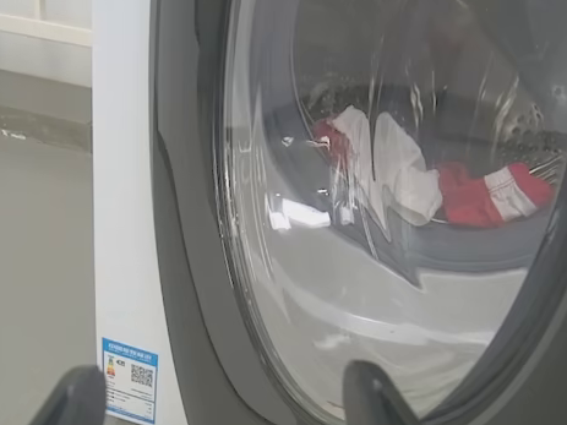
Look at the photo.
Ranking the spot at pixel [0, 355] and the spot at pixel [69, 134] by distance from the camera, which comes out farther?
the spot at pixel [69, 134]
Ranking the spot at pixel [36, 357] and the spot at pixel [65, 98] by distance from the camera, which comes out farther?
the spot at pixel [65, 98]
What distance separates the spot at pixel [36, 357] from the spot at pixel [65, 98] in centimetres? Round it. Spell it out.
eighty-two centimetres
